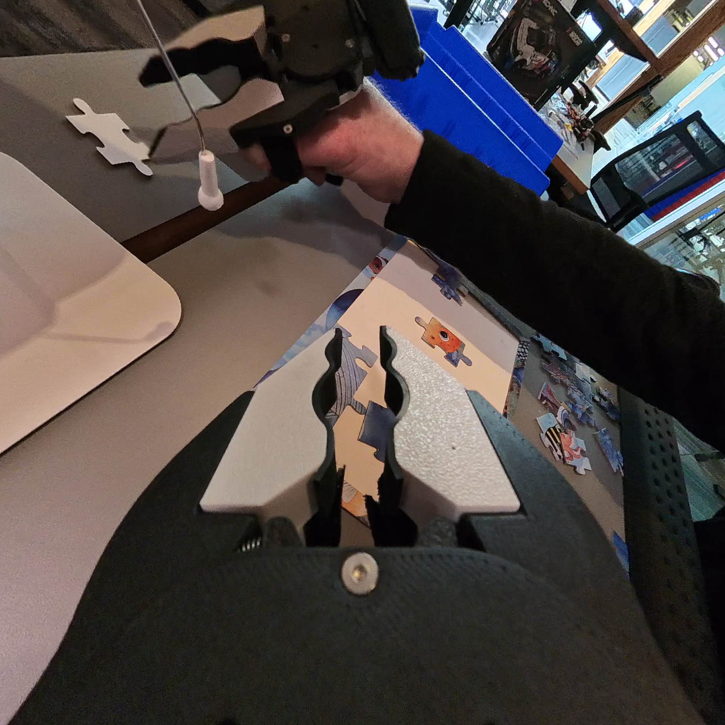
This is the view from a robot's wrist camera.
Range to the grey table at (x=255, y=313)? ~9.0 inches
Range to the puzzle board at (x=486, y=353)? ~13.3 inches
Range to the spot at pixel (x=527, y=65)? ~51.3 inches
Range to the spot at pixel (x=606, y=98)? ~127.9 inches
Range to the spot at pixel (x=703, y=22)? ~91.2 inches
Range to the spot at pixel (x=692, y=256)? ~130.3 inches
